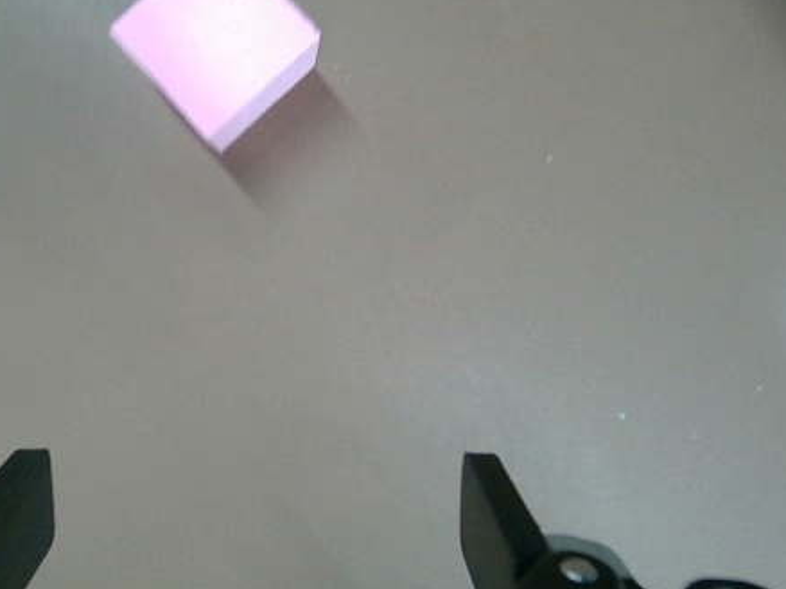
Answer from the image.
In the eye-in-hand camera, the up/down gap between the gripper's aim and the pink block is 0.130 meters up.
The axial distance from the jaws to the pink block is 0.127 meters.
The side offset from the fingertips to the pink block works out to 0.024 meters to the left.
